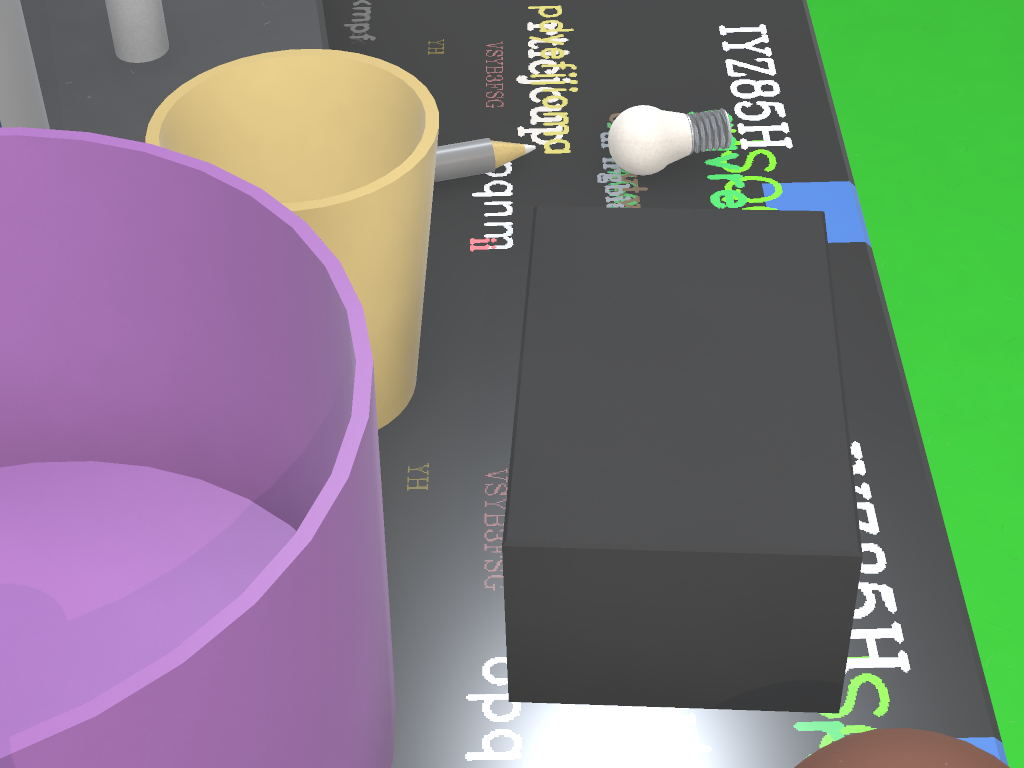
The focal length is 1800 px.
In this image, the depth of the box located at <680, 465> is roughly 14.1 inches.
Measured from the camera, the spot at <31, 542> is 16.2 inches away.
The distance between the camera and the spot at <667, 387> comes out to 14.8 inches.
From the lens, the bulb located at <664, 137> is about 20.0 inches away.
